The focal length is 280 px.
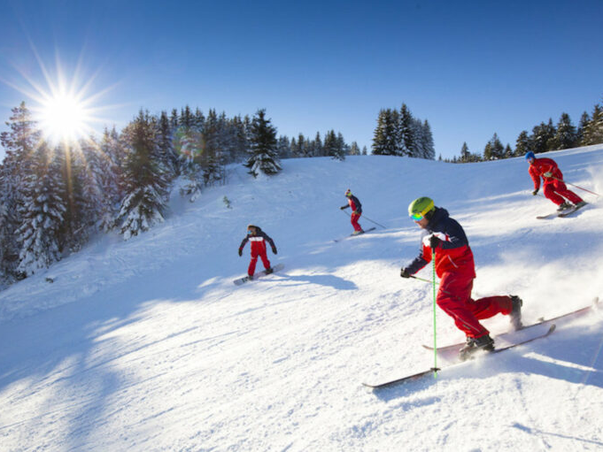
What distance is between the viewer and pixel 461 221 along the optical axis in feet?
31.4

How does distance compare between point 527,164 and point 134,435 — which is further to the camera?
point 527,164

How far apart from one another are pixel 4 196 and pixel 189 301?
33524mm

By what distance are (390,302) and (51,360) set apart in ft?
26.0

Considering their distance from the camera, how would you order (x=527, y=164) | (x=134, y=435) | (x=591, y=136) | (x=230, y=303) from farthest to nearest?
(x=591, y=136)
(x=527, y=164)
(x=230, y=303)
(x=134, y=435)

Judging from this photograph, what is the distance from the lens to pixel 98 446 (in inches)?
122

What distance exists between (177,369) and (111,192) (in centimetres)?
3255

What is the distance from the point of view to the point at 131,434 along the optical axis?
3.13 metres

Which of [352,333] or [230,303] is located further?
[230,303]

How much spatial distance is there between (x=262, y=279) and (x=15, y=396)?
5563 mm

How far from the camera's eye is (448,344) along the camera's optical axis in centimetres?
354

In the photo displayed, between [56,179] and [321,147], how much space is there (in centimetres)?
5791

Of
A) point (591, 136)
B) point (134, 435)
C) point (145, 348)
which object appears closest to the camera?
point (134, 435)

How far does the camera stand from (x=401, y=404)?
2.71 m

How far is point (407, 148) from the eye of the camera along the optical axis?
139 ft

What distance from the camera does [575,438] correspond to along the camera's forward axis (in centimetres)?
211

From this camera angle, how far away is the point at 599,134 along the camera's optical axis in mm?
32945

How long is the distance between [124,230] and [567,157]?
95.8 ft

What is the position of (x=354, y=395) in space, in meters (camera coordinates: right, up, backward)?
(0.56, -1.80, -2.97)

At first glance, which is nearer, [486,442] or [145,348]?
[486,442]

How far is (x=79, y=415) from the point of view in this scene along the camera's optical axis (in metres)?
3.79

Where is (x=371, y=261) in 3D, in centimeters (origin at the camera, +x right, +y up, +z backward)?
(187, -95, -751)

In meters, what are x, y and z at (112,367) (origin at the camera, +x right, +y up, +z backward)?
(-3.47, -2.59, -5.00)
